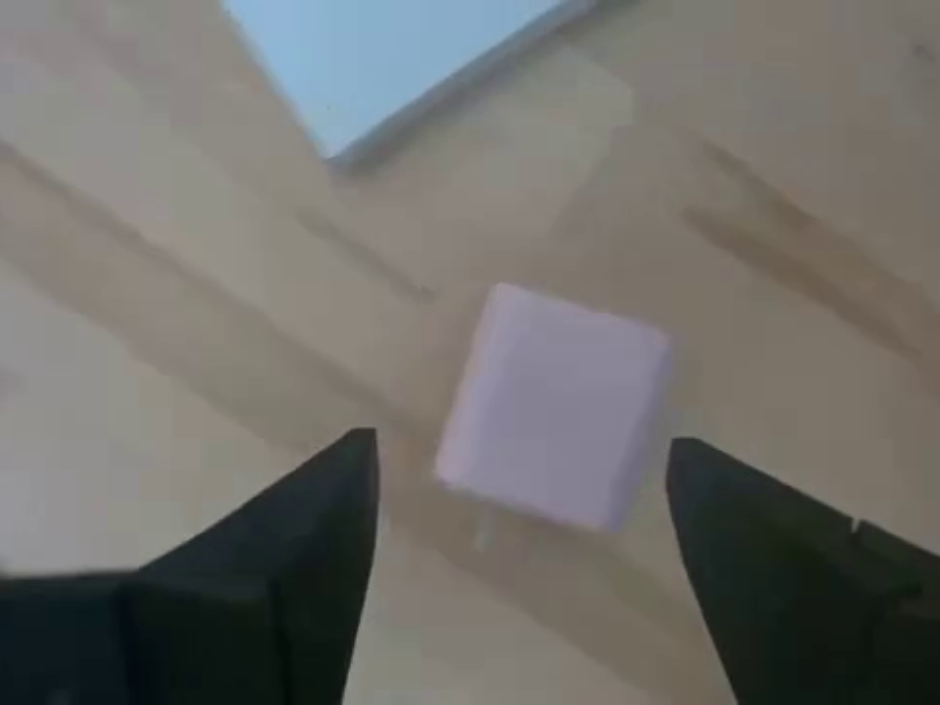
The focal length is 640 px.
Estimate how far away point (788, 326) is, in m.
0.153
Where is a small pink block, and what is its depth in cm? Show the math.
Position in the image: (559, 392)
Endpoints: (525, 510), (584, 308)
Span in the image = √((584 - 525)² + (510 - 308)²) = 210 px
Real span ≈ 4.4 cm
Depth = focal length · real span / span in the image = 640 · 4.4 / 210 = 13.4 cm
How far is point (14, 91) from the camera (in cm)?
14.9
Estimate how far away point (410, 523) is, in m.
0.161
